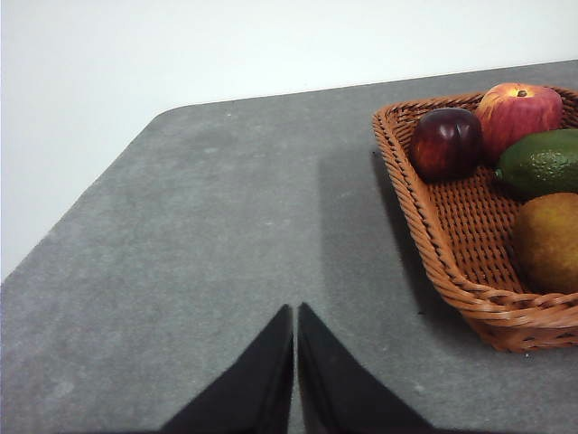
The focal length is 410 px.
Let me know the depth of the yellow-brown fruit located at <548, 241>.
The yellow-brown fruit located at <548, 241> sits about 236 mm away.
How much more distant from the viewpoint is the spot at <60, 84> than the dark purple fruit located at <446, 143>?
352 mm, approximately.
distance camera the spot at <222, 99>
It's about 715 mm away.
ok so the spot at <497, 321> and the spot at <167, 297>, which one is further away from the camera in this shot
The spot at <167, 297>, I'd say.
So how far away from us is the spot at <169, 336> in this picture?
The camera is 279 mm from the spot at <169, 336>.
